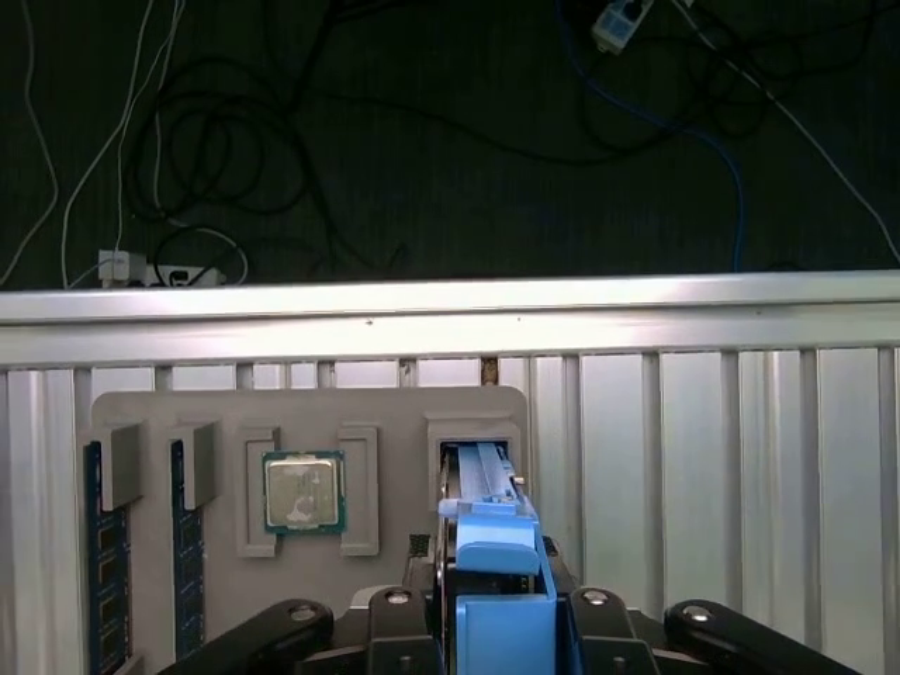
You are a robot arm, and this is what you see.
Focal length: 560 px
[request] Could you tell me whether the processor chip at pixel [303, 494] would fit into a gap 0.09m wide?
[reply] Yes
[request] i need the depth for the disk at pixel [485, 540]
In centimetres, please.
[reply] 12.3cm
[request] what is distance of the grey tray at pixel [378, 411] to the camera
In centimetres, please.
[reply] 26.4cm
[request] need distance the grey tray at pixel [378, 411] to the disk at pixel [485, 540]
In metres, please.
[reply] 0.148m
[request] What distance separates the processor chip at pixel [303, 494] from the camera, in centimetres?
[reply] 25.4cm
